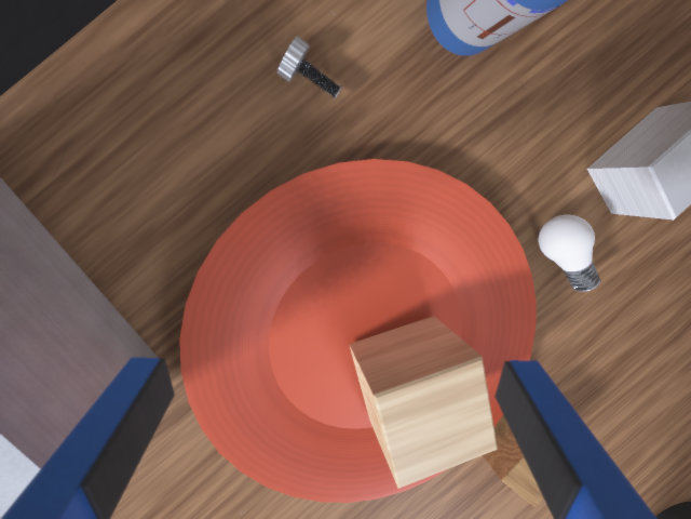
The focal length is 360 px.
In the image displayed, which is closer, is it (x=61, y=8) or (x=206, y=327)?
(x=206, y=327)

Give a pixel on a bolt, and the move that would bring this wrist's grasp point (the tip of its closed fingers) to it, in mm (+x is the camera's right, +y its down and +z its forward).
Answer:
(300, 65), offset (-19, -126, 69)

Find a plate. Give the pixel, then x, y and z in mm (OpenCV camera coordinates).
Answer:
(333, 295), at (-7, 21, 210)

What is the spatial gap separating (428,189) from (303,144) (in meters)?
0.071

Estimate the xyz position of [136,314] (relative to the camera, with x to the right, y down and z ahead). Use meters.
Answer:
(-0.112, 0.029, 0.194)

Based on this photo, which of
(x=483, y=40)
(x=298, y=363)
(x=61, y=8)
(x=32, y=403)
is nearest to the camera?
(x=32, y=403)

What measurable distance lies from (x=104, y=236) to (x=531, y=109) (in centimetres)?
24.7

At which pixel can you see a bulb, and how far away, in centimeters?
(571, 250), 20.9 centimeters

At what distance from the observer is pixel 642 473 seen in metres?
0.303

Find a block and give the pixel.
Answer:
[649, 167]

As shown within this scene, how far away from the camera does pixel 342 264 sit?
0.679 feet

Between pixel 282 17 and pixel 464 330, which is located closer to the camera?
pixel 282 17

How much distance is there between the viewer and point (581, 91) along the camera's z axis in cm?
21.8

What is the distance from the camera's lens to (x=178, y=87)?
175mm

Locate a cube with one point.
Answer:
(424, 398)

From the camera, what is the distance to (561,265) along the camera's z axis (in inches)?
8.75

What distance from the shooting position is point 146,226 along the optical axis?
0.186 m

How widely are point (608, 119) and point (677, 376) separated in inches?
8.45

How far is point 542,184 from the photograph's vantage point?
0.226 m

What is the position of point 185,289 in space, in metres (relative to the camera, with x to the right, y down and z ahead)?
(-0.087, 0.016, 0.196)

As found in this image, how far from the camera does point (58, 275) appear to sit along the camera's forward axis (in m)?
0.166

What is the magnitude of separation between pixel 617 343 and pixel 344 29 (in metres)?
0.281
